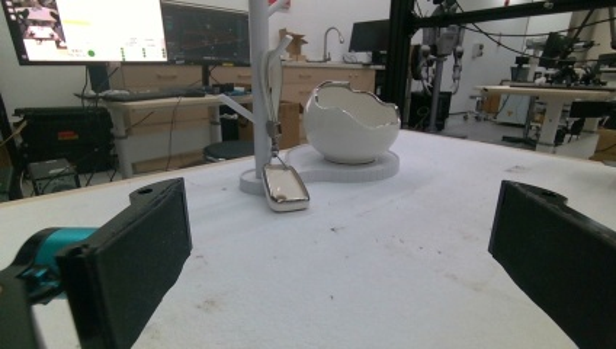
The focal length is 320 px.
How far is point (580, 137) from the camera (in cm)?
198.6
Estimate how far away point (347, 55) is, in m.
3.352
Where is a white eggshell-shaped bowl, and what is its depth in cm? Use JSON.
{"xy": [352, 122], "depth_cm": 38.8}
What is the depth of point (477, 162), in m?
0.504
